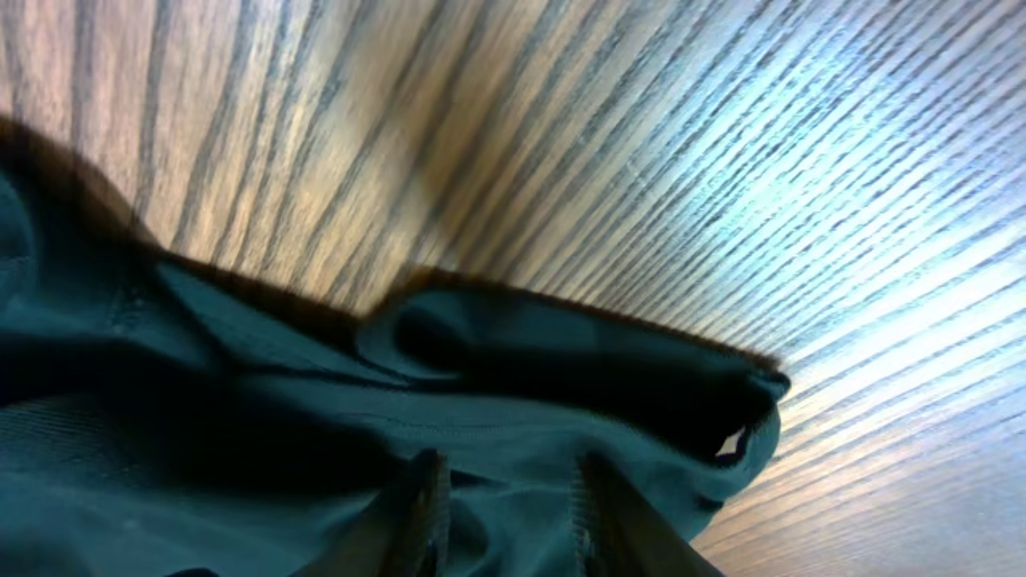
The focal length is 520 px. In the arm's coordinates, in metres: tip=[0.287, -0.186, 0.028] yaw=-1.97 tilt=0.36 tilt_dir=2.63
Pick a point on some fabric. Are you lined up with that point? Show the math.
Fabric: at (209, 435)
Spot straight below the gripper: (514, 346)
Error right in the picture ≈ -0.078 m
Error up in the picture ≈ -0.029 m
Picture right, in the arm's axes = (cos(yaw), sin(yaw)) = (cos(-1.97), sin(-1.97)) = (-0.389, -0.921)
Picture up, in the arm's axes = (-sin(yaw), cos(yaw)) = (0.921, -0.389)
Move = error right × picture right + error up × picture up = -0.078 × (-0.389, -0.921) + (-0.029) × (0.921, -0.389) = (0.004, 0.083) m
Target = tip + move = (0.287, -0.186) + (0.004, 0.083) = (0.291, -0.103) m
Length of the move = √(0.004² + 0.083²) = 0.083 m
Lined up (within 0.02 m)? 0.083 ≥ 0.02, so no
